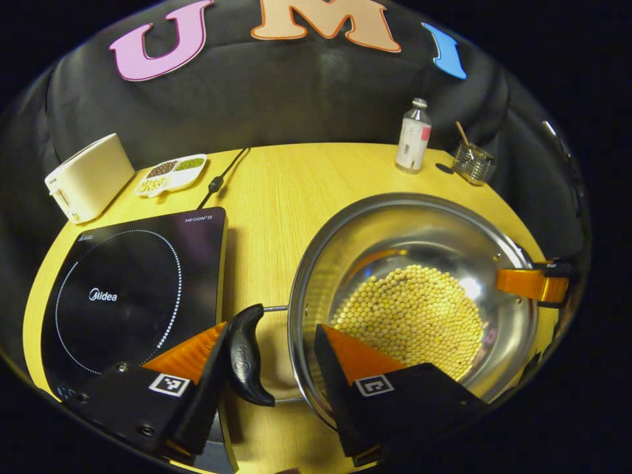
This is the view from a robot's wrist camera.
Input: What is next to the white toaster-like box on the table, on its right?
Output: A white divided tray holding small piles of food is next to it.
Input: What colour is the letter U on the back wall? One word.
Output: Pink
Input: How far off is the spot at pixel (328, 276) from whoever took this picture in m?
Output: 0.163 m.
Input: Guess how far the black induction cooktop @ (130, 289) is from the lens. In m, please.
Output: 0.128 m.
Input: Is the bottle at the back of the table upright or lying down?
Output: The bottle is standing upright.
